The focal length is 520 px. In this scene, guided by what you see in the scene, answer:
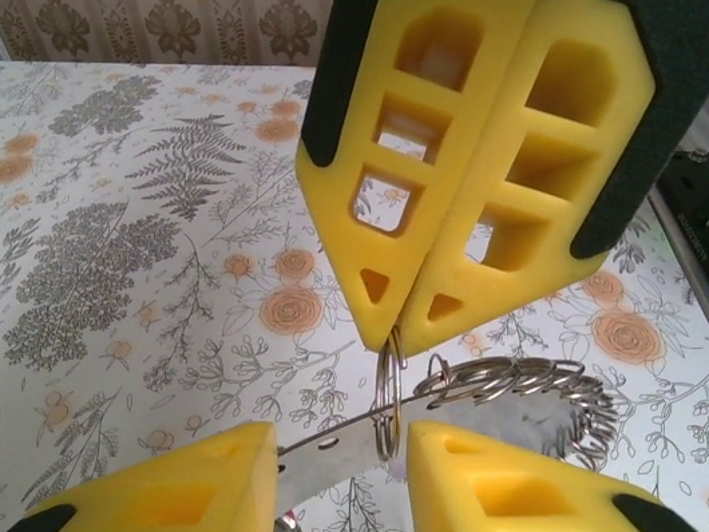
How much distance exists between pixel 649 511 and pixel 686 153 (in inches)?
18.22

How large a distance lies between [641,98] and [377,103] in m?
0.036

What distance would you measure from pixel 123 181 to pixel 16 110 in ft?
0.646

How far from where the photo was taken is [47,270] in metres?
0.353

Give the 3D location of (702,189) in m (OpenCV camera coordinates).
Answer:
(0.264, -0.059, 0.403)

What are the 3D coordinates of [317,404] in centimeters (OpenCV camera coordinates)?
(-2.0, 7.5, 28.4)

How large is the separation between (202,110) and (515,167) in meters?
0.476

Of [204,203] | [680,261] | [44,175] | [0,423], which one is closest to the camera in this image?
[0,423]

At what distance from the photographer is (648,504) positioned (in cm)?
6.5

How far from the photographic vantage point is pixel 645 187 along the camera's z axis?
75mm

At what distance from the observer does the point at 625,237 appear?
37.7 cm

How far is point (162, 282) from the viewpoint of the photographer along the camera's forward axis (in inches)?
13.62

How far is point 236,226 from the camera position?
38.6cm

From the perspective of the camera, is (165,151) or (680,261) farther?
(165,151)

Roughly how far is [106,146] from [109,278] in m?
0.177

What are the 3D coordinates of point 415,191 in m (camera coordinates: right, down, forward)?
(0.009, -0.012, 0.082)

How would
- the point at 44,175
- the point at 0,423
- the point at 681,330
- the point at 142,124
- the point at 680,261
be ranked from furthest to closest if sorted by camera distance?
the point at 142,124 > the point at 44,175 > the point at 680,261 > the point at 681,330 > the point at 0,423

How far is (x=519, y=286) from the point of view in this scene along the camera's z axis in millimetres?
84

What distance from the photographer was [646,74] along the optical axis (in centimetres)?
7.0

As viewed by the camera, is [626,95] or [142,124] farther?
[142,124]

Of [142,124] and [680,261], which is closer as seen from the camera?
[680,261]

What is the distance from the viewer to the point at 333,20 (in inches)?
2.85
